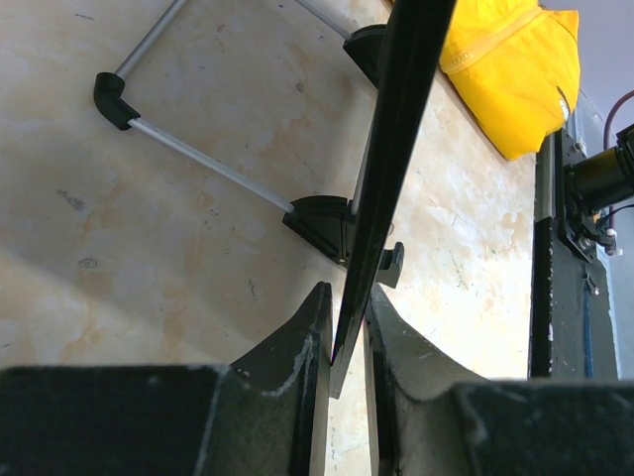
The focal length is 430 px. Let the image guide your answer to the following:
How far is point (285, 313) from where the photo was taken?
0.209 metres

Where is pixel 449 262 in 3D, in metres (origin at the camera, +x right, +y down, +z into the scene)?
(0.096, 0.018, 0.306)

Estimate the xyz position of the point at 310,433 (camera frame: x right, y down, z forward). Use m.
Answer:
(-0.001, 0.033, 0.071)

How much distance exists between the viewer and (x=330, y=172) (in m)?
0.260

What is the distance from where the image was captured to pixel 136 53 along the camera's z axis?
0.207 meters

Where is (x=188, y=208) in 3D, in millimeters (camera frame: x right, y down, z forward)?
(-57, -13, 197)

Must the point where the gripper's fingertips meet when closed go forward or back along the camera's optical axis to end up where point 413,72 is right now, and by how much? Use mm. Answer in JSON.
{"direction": "back", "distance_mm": 91}

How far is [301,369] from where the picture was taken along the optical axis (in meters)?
0.077

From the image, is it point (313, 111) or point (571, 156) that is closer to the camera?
point (313, 111)

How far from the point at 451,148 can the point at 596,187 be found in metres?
0.223

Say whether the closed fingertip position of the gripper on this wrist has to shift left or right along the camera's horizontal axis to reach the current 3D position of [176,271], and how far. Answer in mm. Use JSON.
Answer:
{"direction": "left", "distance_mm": 69}

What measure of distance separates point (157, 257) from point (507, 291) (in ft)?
0.908

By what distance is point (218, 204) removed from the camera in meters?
0.207

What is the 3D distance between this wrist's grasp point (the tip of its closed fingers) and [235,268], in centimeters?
7.1

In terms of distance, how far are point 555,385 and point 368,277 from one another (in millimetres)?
61

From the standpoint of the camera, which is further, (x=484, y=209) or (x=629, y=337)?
(x=629, y=337)

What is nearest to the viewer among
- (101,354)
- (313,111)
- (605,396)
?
(605,396)

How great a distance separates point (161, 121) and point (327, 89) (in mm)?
122

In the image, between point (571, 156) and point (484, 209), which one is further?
point (571, 156)

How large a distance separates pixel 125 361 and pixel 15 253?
0.053 m

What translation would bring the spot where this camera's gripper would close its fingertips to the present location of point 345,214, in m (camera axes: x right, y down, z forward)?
(0.004, -0.031, 0.071)

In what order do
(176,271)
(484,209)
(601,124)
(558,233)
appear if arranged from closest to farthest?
(176,271) → (484,209) → (558,233) → (601,124)

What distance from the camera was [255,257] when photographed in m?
0.209

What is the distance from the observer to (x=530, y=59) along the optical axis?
0.455m

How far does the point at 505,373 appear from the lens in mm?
301

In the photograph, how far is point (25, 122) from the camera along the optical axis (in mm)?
169

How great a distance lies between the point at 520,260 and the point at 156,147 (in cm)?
31.6
